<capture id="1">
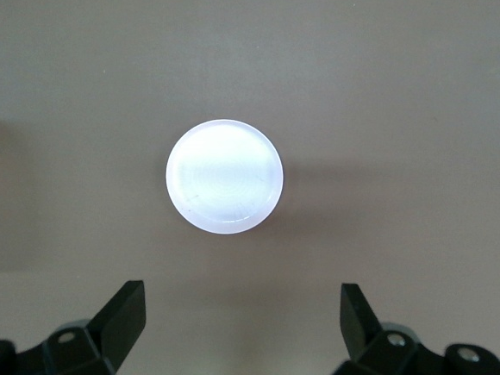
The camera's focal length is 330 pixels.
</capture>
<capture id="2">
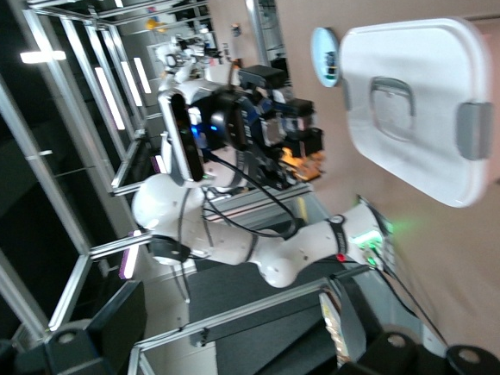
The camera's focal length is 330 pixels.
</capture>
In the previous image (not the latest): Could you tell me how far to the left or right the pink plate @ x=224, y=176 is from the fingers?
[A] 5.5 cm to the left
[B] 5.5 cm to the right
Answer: [A]
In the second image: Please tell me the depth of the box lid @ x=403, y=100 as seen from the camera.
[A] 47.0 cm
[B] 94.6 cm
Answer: [A]
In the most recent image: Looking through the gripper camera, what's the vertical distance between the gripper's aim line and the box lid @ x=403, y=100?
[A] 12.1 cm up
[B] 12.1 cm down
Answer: [A]
